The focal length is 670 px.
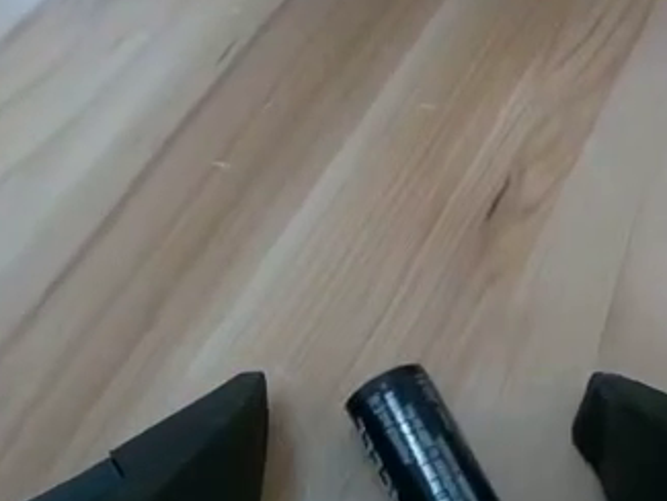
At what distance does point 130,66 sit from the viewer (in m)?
0.122

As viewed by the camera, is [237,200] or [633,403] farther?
[237,200]

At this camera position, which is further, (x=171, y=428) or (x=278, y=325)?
(x=278, y=325)

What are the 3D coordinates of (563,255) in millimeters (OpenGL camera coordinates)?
(35, -1, -99)

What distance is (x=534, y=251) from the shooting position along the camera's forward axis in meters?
0.100

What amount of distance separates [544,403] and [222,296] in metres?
0.049

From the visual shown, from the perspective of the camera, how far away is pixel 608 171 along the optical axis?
0.105 m

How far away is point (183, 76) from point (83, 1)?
0.028 m

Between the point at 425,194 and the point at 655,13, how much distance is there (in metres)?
0.056

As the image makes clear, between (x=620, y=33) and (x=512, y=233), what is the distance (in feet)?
0.148

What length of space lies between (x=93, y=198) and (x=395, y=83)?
54mm

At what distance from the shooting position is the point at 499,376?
3.63 inches

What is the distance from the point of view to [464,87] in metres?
0.114

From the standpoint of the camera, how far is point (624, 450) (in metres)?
0.078

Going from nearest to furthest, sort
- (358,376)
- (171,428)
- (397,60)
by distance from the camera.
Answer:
(171,428), (358,376), (397,60)

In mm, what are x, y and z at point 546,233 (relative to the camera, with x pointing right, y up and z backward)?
(33, 3, -101)

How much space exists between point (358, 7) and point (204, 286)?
60 mm

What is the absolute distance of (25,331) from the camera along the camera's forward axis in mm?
101

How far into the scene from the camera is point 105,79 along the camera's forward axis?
121 mm

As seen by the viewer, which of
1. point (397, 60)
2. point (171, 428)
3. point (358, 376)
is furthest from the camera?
point (397, 60)

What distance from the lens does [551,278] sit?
98 mm

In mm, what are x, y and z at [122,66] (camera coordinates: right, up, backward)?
(-37, 32, -122)
